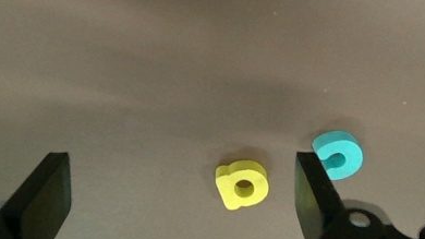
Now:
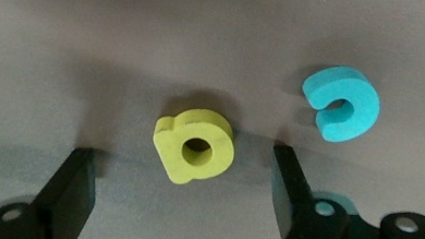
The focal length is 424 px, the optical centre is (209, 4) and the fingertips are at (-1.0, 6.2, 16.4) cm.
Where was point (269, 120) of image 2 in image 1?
[291, 166]
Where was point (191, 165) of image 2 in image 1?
[240, 197]
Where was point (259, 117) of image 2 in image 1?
[284, 164]
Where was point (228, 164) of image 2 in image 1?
[264, 195]
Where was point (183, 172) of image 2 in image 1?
[234, 202]
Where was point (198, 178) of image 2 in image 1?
[245, 205]
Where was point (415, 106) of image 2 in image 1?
[387, 157]
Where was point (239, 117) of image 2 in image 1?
[270, 165]
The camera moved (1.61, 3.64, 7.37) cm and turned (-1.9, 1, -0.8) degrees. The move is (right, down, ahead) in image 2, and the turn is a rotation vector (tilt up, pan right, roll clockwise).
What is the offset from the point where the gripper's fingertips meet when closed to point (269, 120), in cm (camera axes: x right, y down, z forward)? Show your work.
Same point in image 1: (291, 166)
Lens distortion: small
Corrected for the turn = (291, 166) rotated by (1.9, -1, 0.8) degrees = (280, 151)
Shift in y = 151 - 120 = 31 px
Pixels from centre = 151 - 4 = 147 px
Depth = (focal length * move down - pixels from centre * move ahead) / shift = (424 * 3.64 - 147 * 7.37) / 31 = (1543.36 - 1083.39) / 31 = 459.97 / 31 = 14.8 cm
Right of the camera = (x - centre x) * depth / focal length = (269 - 209) * 14.8 / 424 = 2.1 cm
Down from the camera = (y - centre y) * depth / focal length = (120 - 4) * 14.8 / 424 = 4.0 cm
Offset = (right, down, depth) - fingertips = (2.1, 4.0, 14.8) - (-1.0, 6.2, 16.4) = (3.1, -2.2, -1.6) cm
Would closing now pinch that exact spot? no
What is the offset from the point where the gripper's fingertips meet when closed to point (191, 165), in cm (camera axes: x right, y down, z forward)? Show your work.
Same point in image 1: (240, 197)
Lens distortion: small
Corrected for the turn = (240, 197) rotated by (1.9, -1, 0.8) degrees = (230, 180)
Shift in x = 230 - 191 = 39 px
Pixels from centre = 230 - 209 = 21 px
Depth = (focal length * move right - pixels from centre * move ahead) / shift = (424 * 1.61 - 21 * 7.37) / 39 = (682.64 - 154.77) / 39 = 527.87 / 39 = 13.5 cm
Right of the camera = (x - centre x) * depth / focal length = (191 - 209) * 13.5 / 424 = -0.6 cm
Down from the camera = (y - centre y) * depth / focal length = (165 - 4) * 13.5 / 424 = 5.1 cm
Offset = (right, down, depth) - fingertips = (-0.6, 5.1, 13.5) - (-1.0, 6.2, 16.4) = (0.4, -1.1, -2.9) cm
Would closing now pinch that exact spot? maybe
